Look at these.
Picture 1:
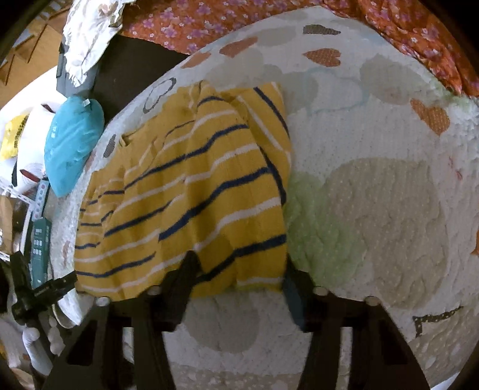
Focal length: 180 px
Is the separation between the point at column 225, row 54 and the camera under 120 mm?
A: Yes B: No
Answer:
B
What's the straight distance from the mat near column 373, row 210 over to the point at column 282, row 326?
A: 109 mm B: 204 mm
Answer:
A
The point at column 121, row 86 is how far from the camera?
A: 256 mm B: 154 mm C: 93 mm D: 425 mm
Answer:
D
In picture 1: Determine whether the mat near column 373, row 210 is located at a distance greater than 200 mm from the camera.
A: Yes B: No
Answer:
B
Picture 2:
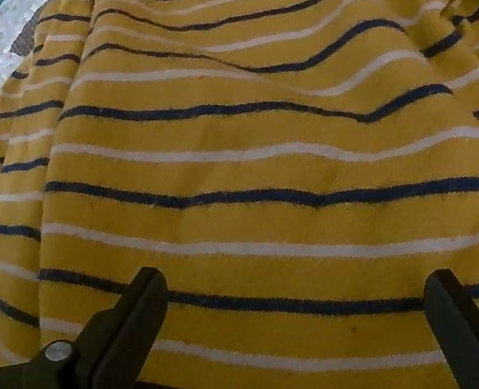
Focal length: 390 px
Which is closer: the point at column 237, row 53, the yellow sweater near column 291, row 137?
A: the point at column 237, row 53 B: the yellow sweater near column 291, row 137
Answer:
B
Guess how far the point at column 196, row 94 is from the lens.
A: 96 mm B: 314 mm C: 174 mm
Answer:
C
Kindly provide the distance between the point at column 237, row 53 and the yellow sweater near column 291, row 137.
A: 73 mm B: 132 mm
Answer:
A
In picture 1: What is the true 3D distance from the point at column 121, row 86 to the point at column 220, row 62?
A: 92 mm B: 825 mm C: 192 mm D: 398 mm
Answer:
D
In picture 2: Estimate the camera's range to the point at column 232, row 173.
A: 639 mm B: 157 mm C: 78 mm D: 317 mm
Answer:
B
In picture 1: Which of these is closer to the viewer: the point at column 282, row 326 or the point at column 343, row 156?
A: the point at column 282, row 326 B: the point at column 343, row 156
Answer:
A
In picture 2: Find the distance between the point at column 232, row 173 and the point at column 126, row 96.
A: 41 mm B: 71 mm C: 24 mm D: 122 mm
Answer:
B
